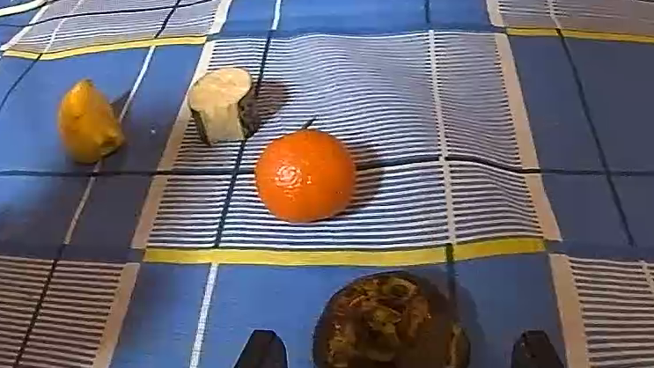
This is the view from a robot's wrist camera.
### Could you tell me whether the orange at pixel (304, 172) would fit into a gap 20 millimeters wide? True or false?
False.

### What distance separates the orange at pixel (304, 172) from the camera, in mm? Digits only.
196

